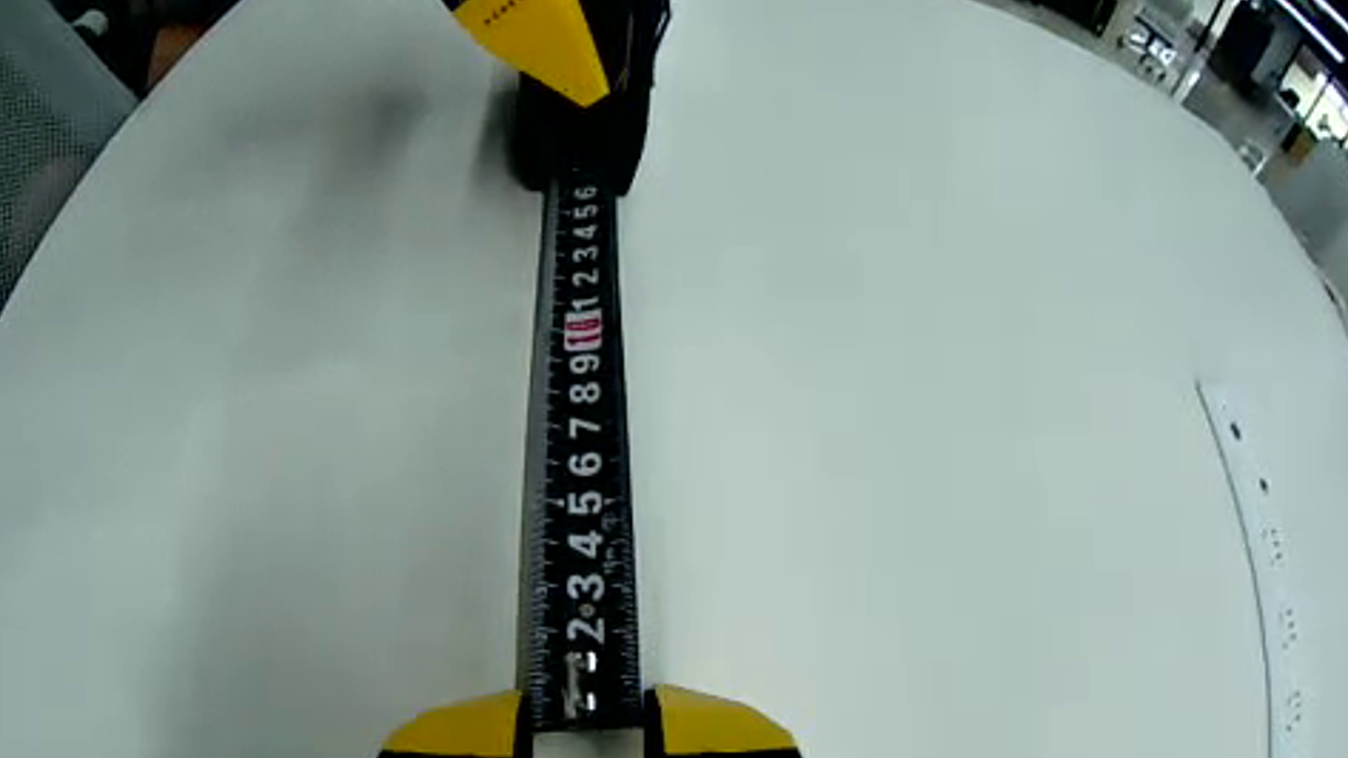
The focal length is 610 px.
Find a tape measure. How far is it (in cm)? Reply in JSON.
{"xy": [582, 685], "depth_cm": 11.5}
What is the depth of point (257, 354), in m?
0.168
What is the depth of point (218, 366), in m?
0.165
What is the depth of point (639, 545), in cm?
14.5
